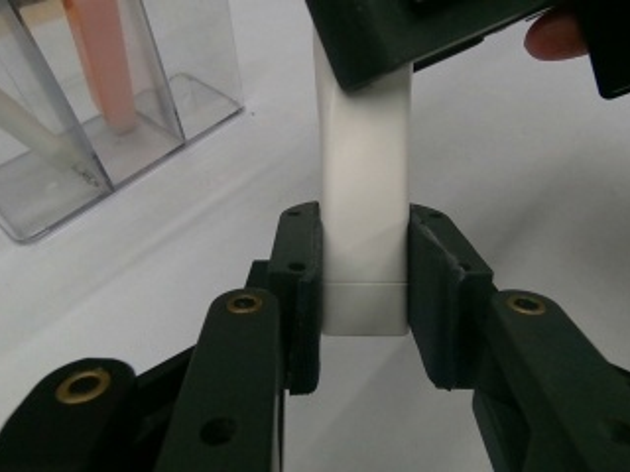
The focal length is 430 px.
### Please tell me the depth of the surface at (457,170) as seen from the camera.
0.201 metres

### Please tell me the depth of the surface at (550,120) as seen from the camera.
0.224 metres

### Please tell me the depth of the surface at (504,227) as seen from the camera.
0.178 metres

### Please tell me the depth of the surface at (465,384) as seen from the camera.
0.078 metres

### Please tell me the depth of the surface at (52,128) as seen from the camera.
0.162 metres

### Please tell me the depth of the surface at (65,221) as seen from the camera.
0.186 metres

